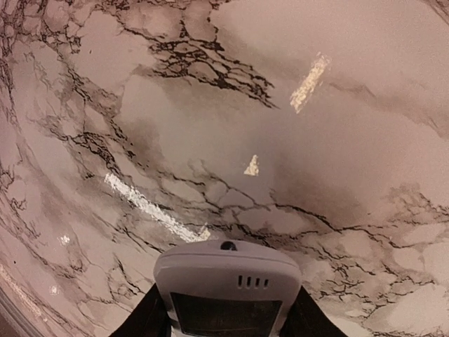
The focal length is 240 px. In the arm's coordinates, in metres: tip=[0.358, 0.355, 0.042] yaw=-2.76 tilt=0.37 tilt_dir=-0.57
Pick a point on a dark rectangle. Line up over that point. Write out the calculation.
Dark rectangle: at (205, 317)
Where the gripper would land: (224, 288)
Error right in the image: about -0.002 m
Error up in the image: about 0.002 m
Image right, in the arm's axes = (cos(yaw), sin(yaw)) = (cos(-2.76), sin(-2.76)) = (-0.928, -0.372)
Image up, in the arm's axes = (-sin(yaw), cos(yaw)) = (0.372, -0.928)
Move = error right * image right + error up * image up = -0.002 * (-0.928, -0.372) + 0.002 * (0.372, -0.928) = (0.003, -0.001) m
Target = tip + move = (0.358, 0.355) + (0.003, -0.001) = (0.361, 0.354) m
Length of the move = sqrt(0.003^2 + (-0.001)^2) = 0.003 m
Already lined up (within 0.02 m)? 0.003 < 0.02, so yes
